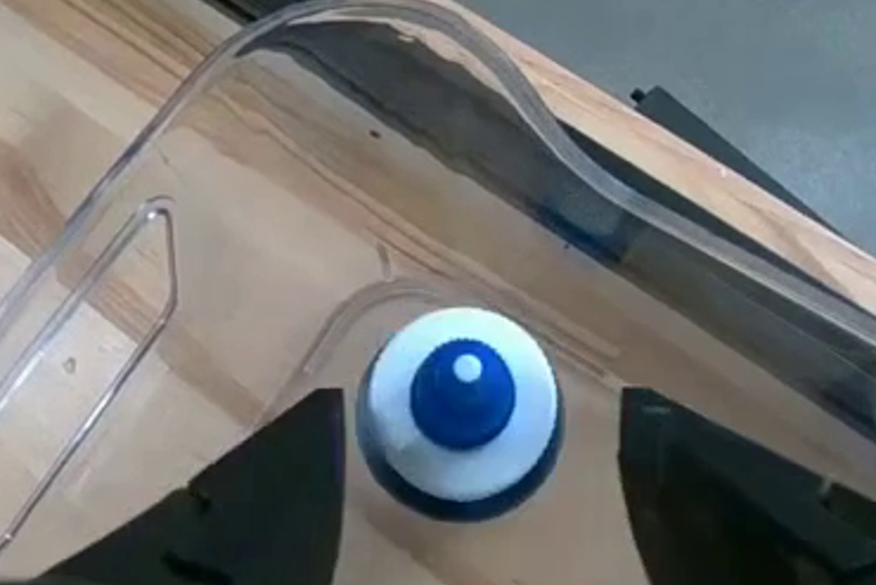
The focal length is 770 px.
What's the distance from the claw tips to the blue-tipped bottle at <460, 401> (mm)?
About 11 mm

